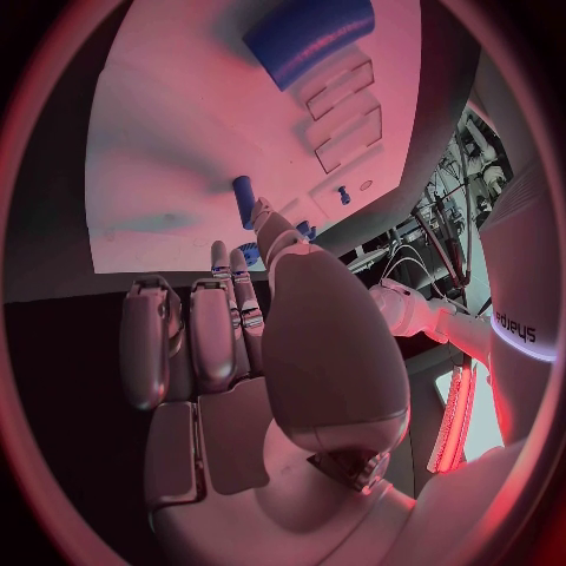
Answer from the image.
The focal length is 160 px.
Question: Camera-to-point x=239, y=131 range (cm)?
Answer: Approximately 9.7 cm.

Question: Tell me the distance between the board at x=212, y=119 and the short blue peg at x=244, y=199. I need it in cm.
Answer: Around 5.6 cm.

Question: How far from the camera would you say the short blue peg at x=244, y=199 is (cm)?
Answer: Close to 12.3 cm.

Question: Range to the board at x=212, y=119 (cm)?
Answer: Somewhere near 8.1 cm.

Question: Camera-to-point x=349, y=143 range (cm)?
Answer: 11.8 cm.

Question: How far apart, point to point, are point x=201, y=243 and point x=390, y=285 (cm)?
Answer: Approximately 40.5 cm.

